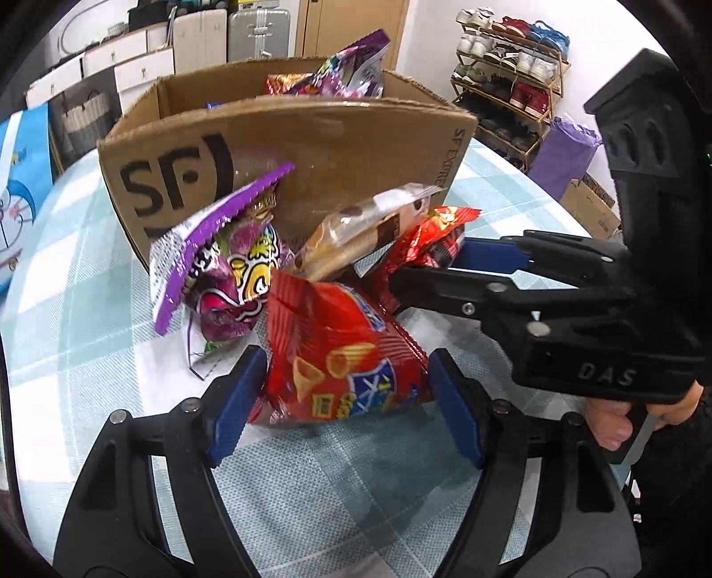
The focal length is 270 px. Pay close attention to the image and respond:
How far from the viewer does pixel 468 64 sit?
162.4 cm

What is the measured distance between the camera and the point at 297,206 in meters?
0.178

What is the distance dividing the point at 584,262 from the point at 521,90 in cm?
209.0

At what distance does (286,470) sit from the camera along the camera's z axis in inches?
5.15

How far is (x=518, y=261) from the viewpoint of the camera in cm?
15.0

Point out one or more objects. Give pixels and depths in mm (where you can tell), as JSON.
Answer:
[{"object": "purple snack bag", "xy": [222, 276], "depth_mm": 128}, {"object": "clear-wrapped biscuit stick pack", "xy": [356, 231]}, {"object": "checked tablecloth", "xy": [89, 311]}, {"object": "red crisp bag", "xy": [337, 369], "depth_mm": 107}]

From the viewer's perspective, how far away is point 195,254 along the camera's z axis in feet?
0.385

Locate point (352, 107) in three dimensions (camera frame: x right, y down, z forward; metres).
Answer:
(0.002, -0.098, 0.134)

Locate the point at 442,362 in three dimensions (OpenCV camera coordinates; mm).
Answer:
(37, 32, 100)

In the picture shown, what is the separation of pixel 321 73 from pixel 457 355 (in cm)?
24.4

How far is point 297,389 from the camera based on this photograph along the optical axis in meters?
0.108

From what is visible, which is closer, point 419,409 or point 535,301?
point 535,301

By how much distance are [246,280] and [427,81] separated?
307.6cm

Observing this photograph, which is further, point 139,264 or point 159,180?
point 139,264

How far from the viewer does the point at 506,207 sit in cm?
34.9

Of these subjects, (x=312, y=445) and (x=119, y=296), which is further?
(x=119, y=296)

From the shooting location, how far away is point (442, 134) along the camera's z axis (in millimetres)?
171

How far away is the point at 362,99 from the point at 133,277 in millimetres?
236
